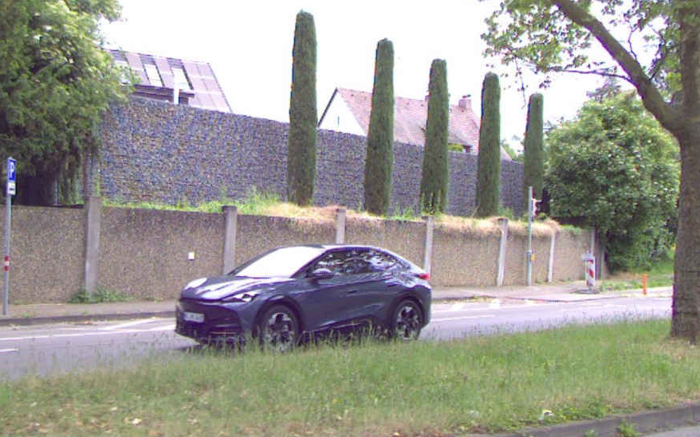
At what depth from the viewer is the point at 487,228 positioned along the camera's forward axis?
93.2 ft

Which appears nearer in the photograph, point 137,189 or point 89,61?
point 89,61

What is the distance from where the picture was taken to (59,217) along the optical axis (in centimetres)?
1672

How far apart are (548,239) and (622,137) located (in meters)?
6.16

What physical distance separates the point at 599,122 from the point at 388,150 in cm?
1128

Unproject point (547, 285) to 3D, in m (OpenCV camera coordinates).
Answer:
(6.82, 2.28, 29.28)

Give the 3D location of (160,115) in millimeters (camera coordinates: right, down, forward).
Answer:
(-5432, -2869, 22083)

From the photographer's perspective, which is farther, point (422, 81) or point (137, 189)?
point (422, 81)

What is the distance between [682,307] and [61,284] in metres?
12.1

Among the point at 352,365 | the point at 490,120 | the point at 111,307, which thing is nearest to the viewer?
the point at 352,365

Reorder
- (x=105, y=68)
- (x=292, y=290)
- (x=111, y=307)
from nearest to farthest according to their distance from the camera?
(x=292, y=290)
(x=111, y=307)
(x=105, y=68)

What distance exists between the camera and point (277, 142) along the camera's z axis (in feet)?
83.9

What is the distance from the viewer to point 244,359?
8.02 m

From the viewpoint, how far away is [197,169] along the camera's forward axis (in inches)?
912

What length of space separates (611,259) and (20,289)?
1114 inches

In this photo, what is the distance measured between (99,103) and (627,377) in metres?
15.6

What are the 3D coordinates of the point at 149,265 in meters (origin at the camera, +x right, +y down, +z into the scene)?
(-4.85, 1.08, 18.54)

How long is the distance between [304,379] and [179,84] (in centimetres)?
4723

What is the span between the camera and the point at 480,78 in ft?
106

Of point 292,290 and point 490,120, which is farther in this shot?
point 490,120

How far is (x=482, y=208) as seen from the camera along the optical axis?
32.4 metres

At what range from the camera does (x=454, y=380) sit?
7168 millimetres

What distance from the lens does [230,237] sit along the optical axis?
2025 cm
